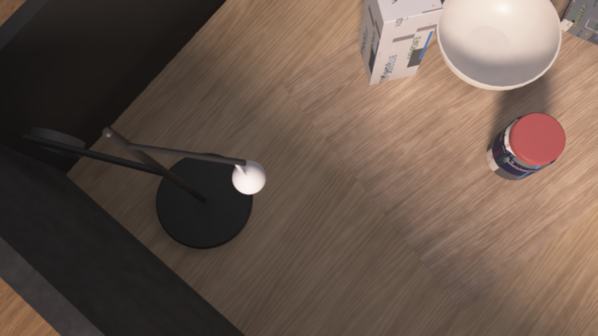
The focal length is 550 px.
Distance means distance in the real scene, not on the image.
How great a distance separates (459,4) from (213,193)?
0.462m

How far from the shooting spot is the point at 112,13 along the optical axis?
0.696 meters

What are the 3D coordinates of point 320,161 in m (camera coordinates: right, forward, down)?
(0.032, 0.811, -0.009)

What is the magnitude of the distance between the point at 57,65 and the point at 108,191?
21.3cm

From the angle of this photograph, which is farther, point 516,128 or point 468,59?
point 468,59

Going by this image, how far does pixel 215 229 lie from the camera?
30.79 inches

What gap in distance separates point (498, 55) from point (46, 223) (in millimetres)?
663

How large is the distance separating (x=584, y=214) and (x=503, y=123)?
0.171 meters

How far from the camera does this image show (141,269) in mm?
646

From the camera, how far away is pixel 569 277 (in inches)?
29.98

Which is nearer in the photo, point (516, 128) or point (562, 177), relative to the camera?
point (516, 128)

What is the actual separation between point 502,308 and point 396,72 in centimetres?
36.5

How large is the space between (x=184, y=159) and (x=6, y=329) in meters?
1.200

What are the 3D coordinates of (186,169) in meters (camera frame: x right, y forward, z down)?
(-0.165, 0.802, 0.002)

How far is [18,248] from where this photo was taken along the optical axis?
40.2 centimetres

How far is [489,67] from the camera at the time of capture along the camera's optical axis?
2.708 feet

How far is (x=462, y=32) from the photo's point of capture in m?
0.837

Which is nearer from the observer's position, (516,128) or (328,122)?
(516,128)

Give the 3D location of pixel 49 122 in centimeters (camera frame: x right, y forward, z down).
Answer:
(-33.8, 74.0, -6.2)

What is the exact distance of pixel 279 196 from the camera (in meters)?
0.803

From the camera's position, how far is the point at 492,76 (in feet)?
2.689
